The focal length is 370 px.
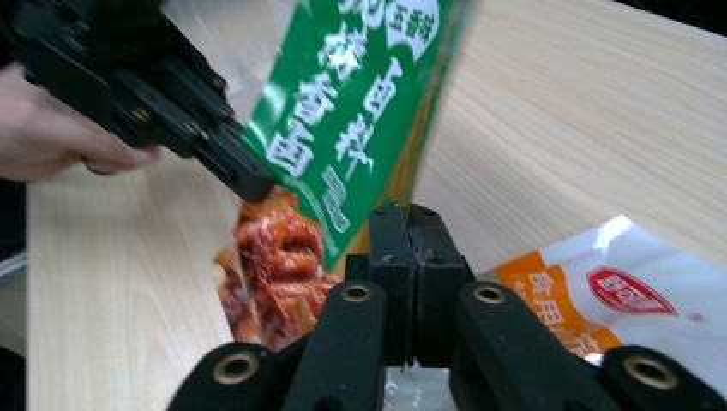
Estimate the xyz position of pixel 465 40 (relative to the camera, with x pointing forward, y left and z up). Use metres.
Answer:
(0.395, -0.109, 0.176)

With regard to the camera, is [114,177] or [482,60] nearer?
[114,177]

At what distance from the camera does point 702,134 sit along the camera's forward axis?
0.27m

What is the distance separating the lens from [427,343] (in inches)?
3.02

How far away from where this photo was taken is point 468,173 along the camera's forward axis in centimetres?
27.6

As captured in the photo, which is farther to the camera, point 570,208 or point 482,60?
point 482,60

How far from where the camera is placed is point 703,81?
307 millimetres

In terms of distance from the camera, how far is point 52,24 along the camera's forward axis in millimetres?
168

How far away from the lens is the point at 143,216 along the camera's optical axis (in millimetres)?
290

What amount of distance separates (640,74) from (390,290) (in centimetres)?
36.8

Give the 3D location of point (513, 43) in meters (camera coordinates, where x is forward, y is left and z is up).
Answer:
(0.379, -0.154, 0.165)

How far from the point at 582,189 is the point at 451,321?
0.23 meters

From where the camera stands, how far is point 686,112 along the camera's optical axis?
288 millimetres

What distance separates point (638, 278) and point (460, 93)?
211mm

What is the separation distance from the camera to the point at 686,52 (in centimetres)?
33.6

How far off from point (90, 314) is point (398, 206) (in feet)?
0.77

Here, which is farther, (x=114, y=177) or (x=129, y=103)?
(x=114, y=177)

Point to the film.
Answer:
(343, 129)
